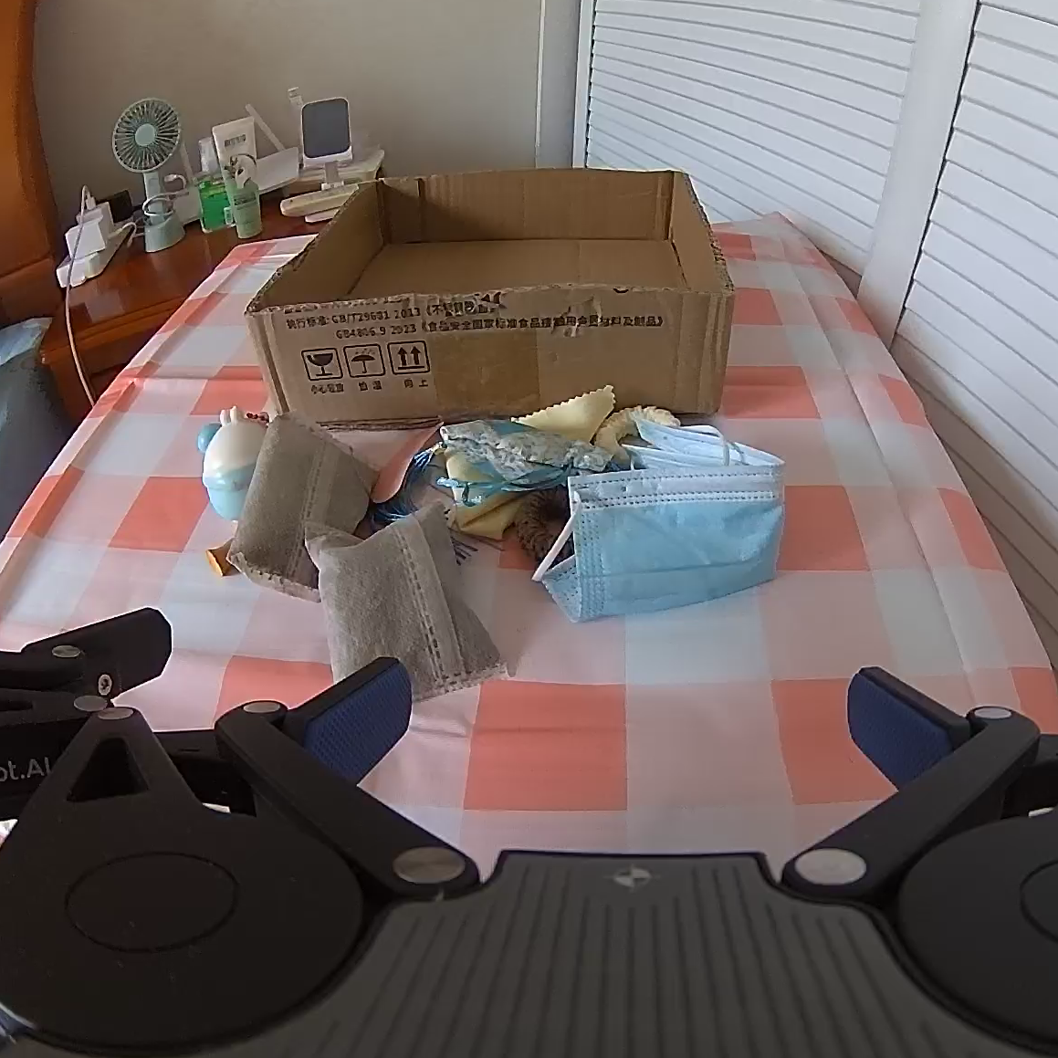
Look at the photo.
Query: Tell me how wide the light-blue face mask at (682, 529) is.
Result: 0.086 m
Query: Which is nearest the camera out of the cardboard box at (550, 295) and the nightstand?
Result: the cardboard box
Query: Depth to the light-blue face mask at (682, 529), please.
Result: 0.269 m
